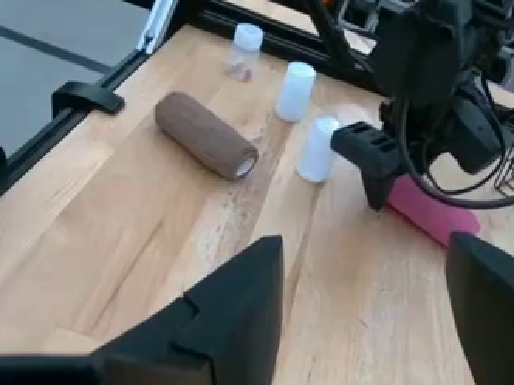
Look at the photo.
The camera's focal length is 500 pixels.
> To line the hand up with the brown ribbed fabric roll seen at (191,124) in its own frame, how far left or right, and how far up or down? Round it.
Shift 12 cm to the left and 7 cm down.
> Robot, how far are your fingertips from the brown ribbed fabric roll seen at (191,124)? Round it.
Around 37 cm, I'd say.
